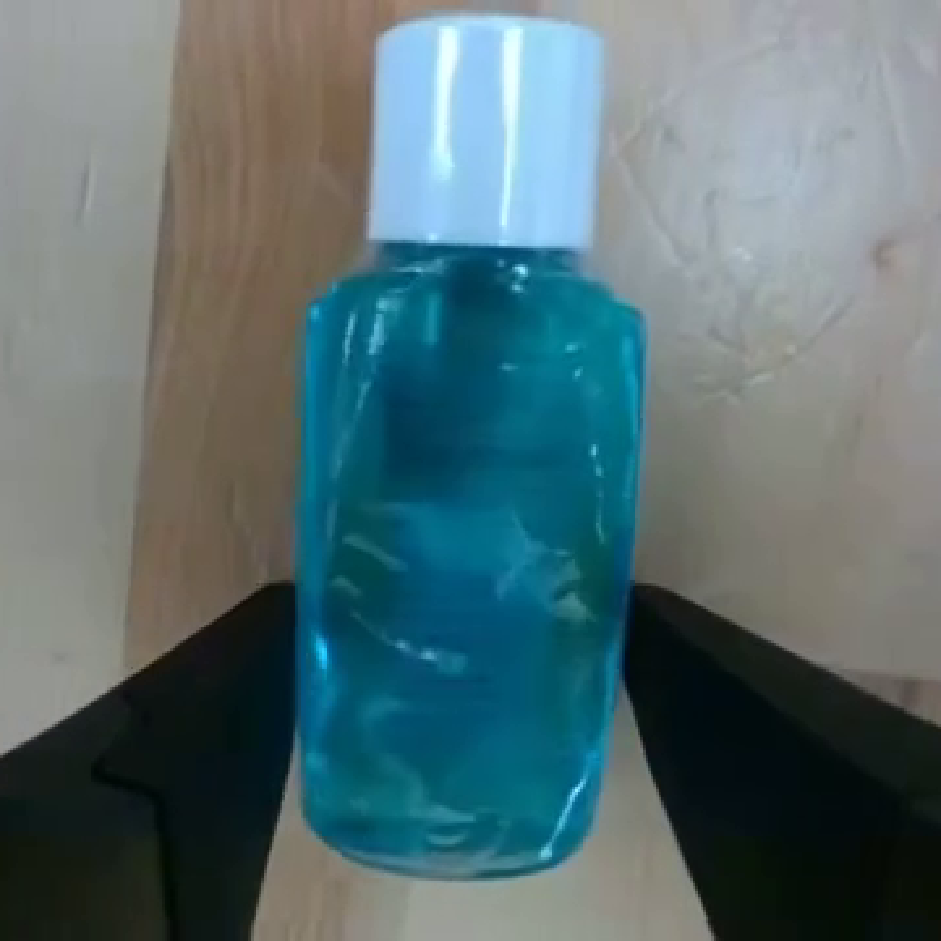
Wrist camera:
<question>Please estimate the fingertips' distance from the small blue bottle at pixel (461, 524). Give it in centimeters. Leave out the unit.</question>
<answer>3.4</answer>
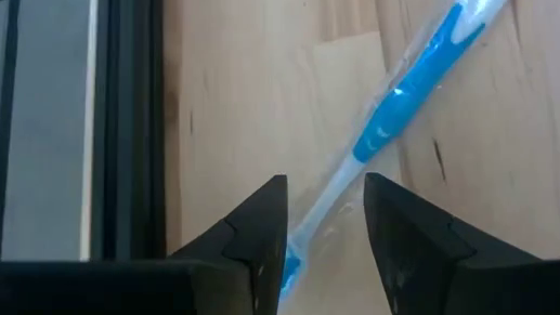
<question>Please estimate the fingertips' distance from the toothbrushes at pixel (424, 91). Give it in centimeters. Leave out the unit.</question>
<answer>4.4</answer>
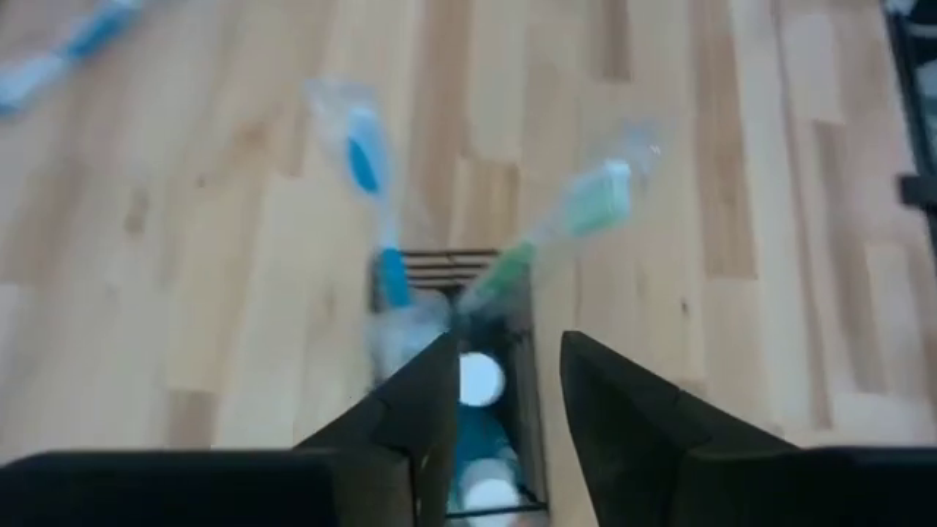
<question>Please estimate the fingertips' distance from the station at pixel (472, 384). Give it in centimeters. Leave out the unit.</question>
<answer>10.0</answer>
